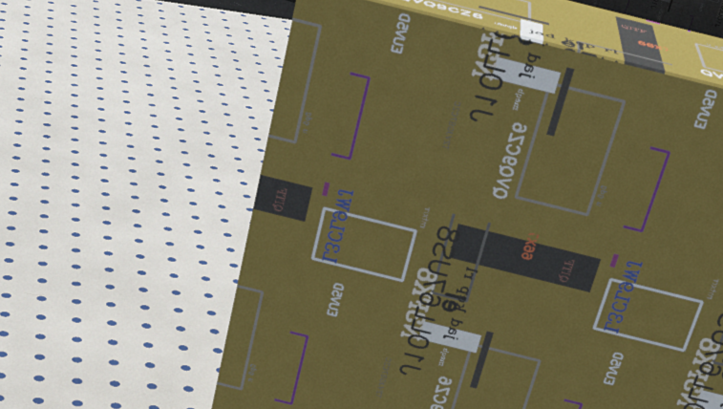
Of the spot at (478, 313) and the spot at (18, 259), the camera is farther from the spot at (18, 259).
Measured from the camera, the spot at (336, 389) is 48 centimetres away.
The scene depth at the spot at (447, 401) is 48 centimetres.
The actual distance between the spot at (478, 313) and the spot at (451, 269) is close to 2 centimetres.
Looking through the camera, the spot at (294, 356) is about 48 centimetres away.
The range from the camera to the spot at (451, 269) is 46 centimetres.
